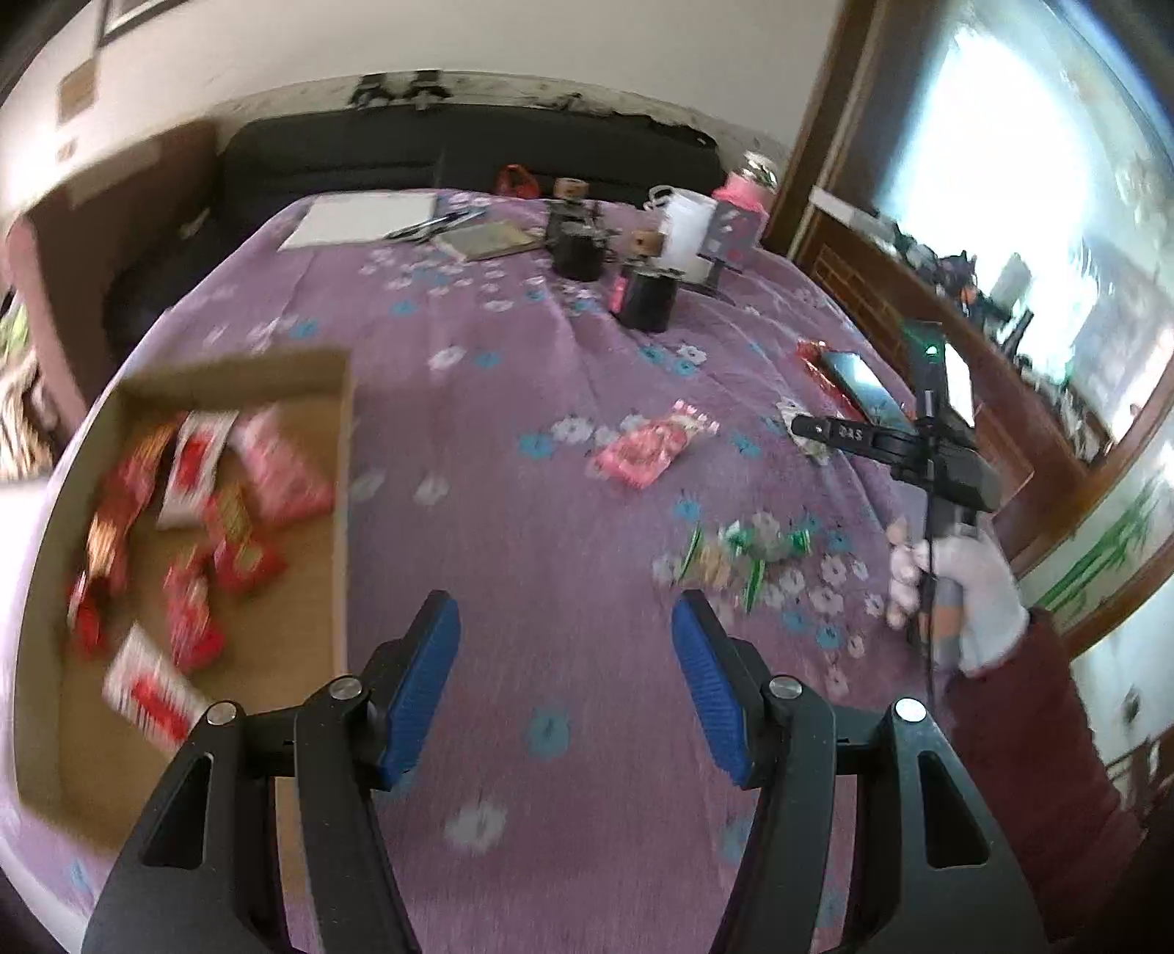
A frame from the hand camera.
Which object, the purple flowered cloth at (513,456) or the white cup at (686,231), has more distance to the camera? the white cup
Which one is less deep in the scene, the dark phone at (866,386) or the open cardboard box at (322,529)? the open cardboard box
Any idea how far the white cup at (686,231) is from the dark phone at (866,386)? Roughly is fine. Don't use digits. two hundred seventy-seven millimetres
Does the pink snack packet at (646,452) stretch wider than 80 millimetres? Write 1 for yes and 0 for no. 0
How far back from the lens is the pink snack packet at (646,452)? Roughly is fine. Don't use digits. two hundred ninety-four millimetres
